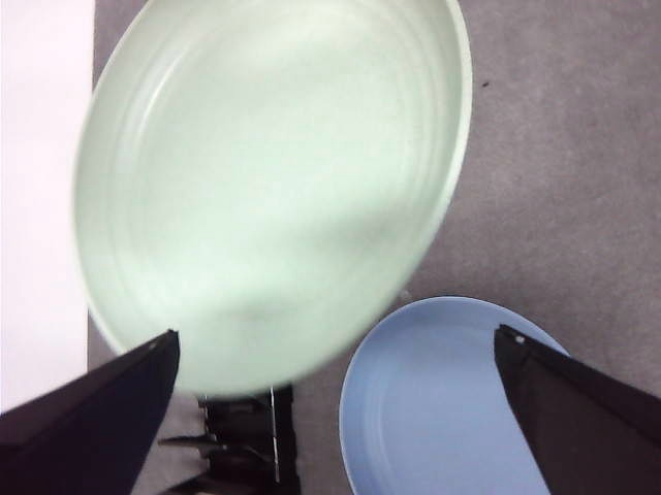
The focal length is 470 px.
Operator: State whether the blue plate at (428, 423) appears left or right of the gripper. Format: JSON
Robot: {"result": "right"}
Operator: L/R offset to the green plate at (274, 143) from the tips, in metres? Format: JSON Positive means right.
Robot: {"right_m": -0.033}
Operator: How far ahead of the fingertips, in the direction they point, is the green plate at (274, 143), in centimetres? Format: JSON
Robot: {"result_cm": 13.1}
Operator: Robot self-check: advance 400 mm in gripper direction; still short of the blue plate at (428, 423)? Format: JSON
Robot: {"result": false}
